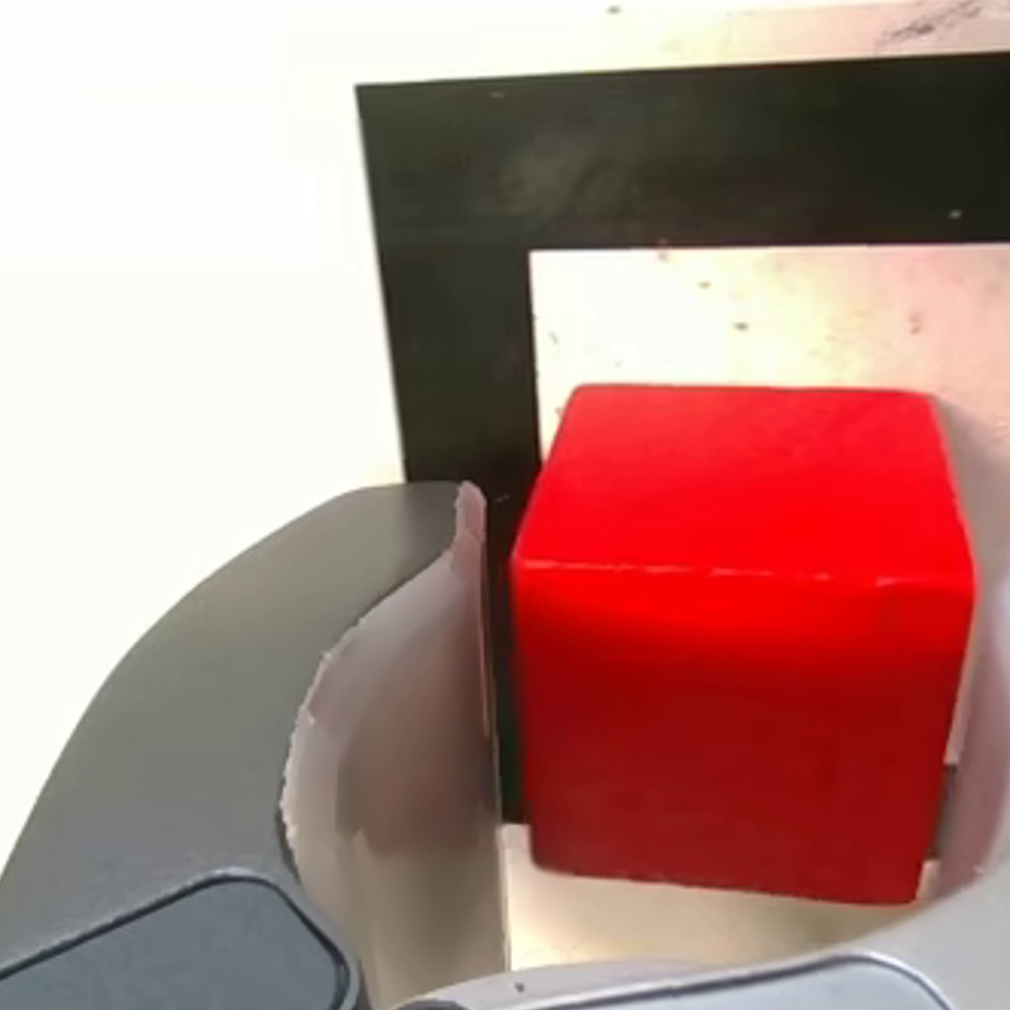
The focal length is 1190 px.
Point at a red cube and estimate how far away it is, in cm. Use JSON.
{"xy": [743, 582], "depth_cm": 10.2}
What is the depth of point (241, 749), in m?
0.09
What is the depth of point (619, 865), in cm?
12.1
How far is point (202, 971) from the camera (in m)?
0.07
